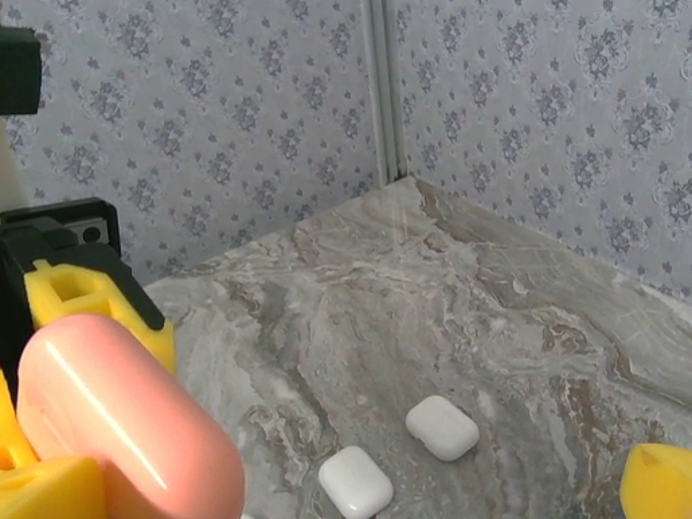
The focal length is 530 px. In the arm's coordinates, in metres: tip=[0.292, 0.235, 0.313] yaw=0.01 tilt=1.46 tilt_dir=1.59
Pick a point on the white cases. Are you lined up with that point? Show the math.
White cases: pixel (355, 482)
Where the gripper would land if lowered vertically: below the image
Error right in the image ≈ -0.032 m
Error up in the image ≈ 0.197 m
Image right, in the arm's axes = (cos(yaw), sin(yaw)) = (cos(0.01), sin(0.01)) = (1.000, 0.010)
Image up, in the arm's axes = (-sin(yaw), cos(yaw)) = (-0.010, 1.000)
Move = error right · image right + error up · image up = -0.032 · (1.000, 0.010) + 0.197 · (-0.010, 1.000) = (-0.034, 0.197) m
New position = tip + move = (0.292, 0.235) + (-0.034, 0.197) = (0.258, 0.432) m
Length of the move = √((-0.034)² + 0.197²) = 0.200 m
Lined up (within 0.02 m)? 0.200 ≥ 0.02, so no
